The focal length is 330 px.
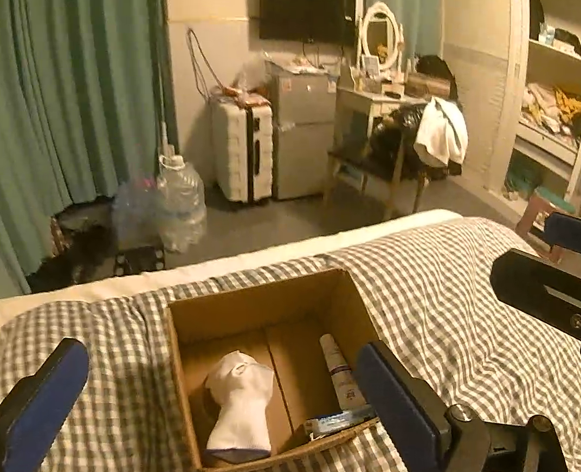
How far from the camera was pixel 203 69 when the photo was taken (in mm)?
1816

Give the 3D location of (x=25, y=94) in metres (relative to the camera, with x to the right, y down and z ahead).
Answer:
(-1.355, -0.795, 1.255)

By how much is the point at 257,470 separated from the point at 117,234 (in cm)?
157.2

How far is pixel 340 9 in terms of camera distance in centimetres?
185.8

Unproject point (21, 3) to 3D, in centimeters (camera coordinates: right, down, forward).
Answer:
(-126.6, -124.2, 97.2)

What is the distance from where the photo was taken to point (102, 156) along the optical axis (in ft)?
5.789

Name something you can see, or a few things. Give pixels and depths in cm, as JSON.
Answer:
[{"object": "small blue packet", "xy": [336, 420], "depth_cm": 32.3}, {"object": "white sock", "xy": [241, 398], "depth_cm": 30.9}, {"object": "white tube", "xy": [340, 373], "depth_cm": 40.1}, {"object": "open cardboard box", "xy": [257, 300], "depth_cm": 39.8}, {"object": "checked bed", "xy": [452, 311], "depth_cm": 49.7}]

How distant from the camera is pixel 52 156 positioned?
1.570 m

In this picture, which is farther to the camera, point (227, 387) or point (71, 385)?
point (227, 387)

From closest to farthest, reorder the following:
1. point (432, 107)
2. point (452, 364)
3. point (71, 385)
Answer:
point (71, 385) < point (452, 364) < point (432, 107)

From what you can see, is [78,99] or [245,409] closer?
[245,409]

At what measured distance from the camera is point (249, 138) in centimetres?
176.0

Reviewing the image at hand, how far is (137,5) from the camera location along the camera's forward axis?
1378mm

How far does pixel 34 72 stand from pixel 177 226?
1.212 metres

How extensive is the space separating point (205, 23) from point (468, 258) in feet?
6.150

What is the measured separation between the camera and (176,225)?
159.0 centimetres

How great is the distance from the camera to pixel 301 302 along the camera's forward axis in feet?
1.434

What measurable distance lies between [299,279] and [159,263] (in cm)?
127.4
